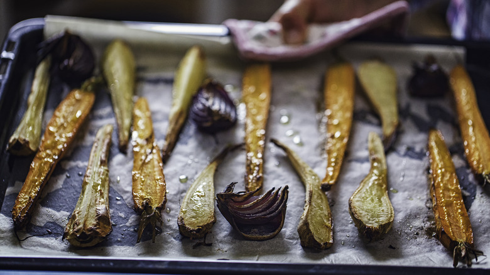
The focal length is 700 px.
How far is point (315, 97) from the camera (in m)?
0.75
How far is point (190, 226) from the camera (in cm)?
57.8
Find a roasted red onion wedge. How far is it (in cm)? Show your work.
Position in the image: (254, 211)
Endpoints: (217, 204), (284, 217)
Apparent size = sqrt((284 - 217)^2 + (217 - 204)^2) = 68 px
True size: about 5.6 cm
Distance from the camera = focal length * true size / apparent size = 700 * 5.6 / 68 = 57.6 cm
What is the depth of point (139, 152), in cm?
65.4
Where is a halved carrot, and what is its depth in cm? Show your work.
Position in the image: (448, 203)
Endpoints: (432, 130), (468, 265)
Apparent size = sqrt((468 - 432)^2 + (265 - 130)^2) = 140 px
True size: about 12.1 cm
Distance from the camera = focal length * true size / apparent size = 700 * 12.1 / 140 = 60.5 cm
